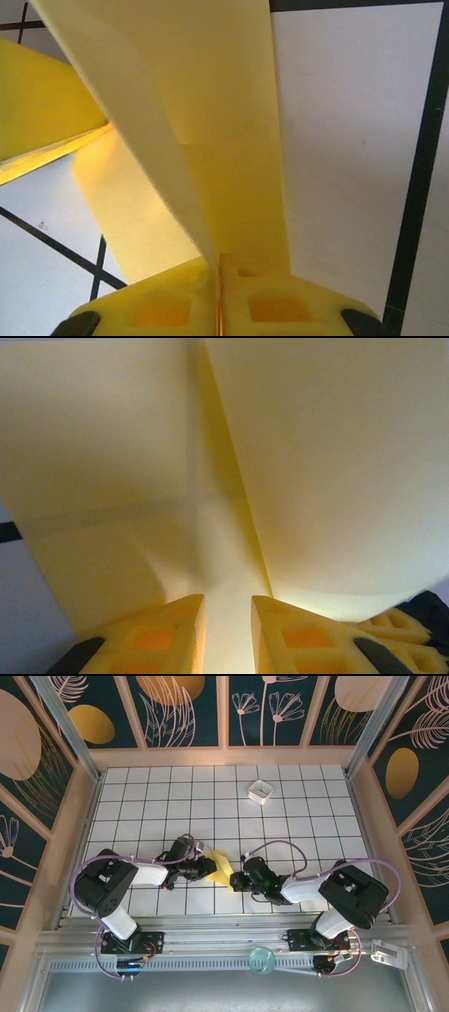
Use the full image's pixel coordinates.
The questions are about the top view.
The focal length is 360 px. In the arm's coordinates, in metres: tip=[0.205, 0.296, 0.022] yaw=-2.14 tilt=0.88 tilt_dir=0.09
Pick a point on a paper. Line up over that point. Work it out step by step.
Paper: at (183, 36)
Spot straight below the gripper: (242, 268)
Offset right in the picture ≈ -0.008 m
Offset up in the picture ≈ 0.068 m
Picture right, in the arm's axes = (cos(yaw), sin(yaw)) = (cos(-2.14), sin(-2.14)) = (-0.539, -0.842)
Picture up, in the arm's axes = (-sin(yaw), cos(yaw)) = (0.842, -0.539)
Move = offset right × picture right + offset up × picture up = -0.008 × (-0.539, -0.842) + 0.068 × (0.842, -0.539) = (0.062, -0.030) m
Target = tip + move = (0.205, 0.296) + (0.062, -0.030) = (0.267, 0.266) m
Length of the move = √(0.062² + (-0.030)²) = 0.069 m
Lined up before the move (within 0.02 m)? 0.069 ≥ 0.02, so no
